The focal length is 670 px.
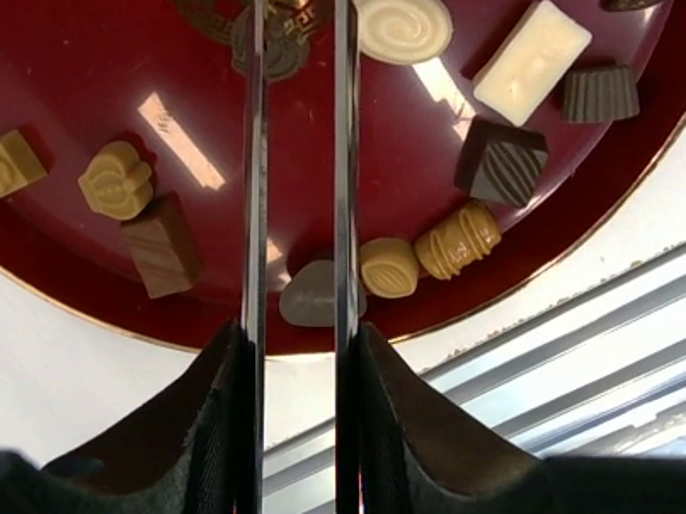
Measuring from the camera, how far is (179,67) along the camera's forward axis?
0.235 meters

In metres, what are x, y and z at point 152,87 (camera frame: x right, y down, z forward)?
(-0.069, -0.061, 0.239)

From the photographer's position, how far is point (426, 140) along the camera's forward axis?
0.247 meters

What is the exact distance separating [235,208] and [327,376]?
90mm

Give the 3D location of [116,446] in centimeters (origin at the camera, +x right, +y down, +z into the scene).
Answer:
(-2.8, 2.3, 8.0)

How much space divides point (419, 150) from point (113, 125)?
11.4cm

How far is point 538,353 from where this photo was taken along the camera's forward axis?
11.54 inches

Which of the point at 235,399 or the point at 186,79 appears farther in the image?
the point at 186,79

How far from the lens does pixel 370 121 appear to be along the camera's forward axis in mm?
244

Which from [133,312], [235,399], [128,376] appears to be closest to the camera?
[235,399]

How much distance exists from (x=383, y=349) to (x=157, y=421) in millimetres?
49

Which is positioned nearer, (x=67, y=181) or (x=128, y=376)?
(x=67, y=181)

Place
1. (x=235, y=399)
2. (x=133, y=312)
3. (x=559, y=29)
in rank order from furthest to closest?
1. (x=133, y=312)
2. (x=559, y=29)
3. (x=235, y=399)

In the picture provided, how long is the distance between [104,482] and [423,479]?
3.2cm

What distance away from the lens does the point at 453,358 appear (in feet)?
0.969

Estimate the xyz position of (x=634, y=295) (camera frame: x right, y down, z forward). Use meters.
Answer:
(0.120, 0.016, 0.280)

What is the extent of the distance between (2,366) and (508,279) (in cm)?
22.8

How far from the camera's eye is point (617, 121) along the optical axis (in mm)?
240

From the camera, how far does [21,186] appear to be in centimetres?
24.2

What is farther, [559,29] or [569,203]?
[569,203]

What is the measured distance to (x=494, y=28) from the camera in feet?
0.747

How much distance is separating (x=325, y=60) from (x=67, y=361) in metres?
0.179

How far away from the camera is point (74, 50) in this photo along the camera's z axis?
0.232 m
